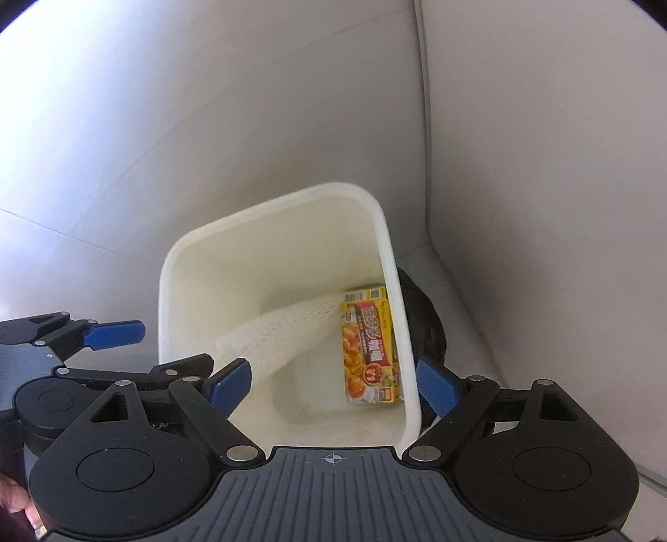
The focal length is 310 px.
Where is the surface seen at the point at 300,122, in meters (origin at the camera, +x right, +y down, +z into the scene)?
(-0.022, -0.112, 0.195)

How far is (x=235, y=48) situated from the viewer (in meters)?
0.129

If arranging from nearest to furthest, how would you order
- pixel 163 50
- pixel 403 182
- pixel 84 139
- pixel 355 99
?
pixel 163 50, pixel 84 139, pixel 355 99, pixel 403 182

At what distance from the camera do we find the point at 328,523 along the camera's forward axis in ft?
0.133

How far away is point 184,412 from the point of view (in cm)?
6.8

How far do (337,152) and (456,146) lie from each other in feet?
0.321

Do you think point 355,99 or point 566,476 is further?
point 355,99

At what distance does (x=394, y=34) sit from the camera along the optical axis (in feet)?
0.481

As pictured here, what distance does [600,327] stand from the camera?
0.486ft

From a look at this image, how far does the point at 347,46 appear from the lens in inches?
5.88

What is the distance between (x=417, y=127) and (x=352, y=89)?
75 mm

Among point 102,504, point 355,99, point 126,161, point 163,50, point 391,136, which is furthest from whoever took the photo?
point 391,136

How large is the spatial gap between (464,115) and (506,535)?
0.791ft

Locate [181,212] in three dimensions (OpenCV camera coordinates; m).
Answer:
(-0.120, -0.059, 0.229)

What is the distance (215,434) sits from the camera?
62 millimetres

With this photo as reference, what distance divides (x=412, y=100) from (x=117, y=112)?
7.91 inches

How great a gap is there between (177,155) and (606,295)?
0.280m

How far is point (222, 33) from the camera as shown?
11.7 centimetres

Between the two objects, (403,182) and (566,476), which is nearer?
(566,476)

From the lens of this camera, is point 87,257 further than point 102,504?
Yes

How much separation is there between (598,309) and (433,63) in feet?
0.638

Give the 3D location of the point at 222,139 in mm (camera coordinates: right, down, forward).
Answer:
(-72, -97, 184)

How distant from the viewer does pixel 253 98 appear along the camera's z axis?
16.4cm
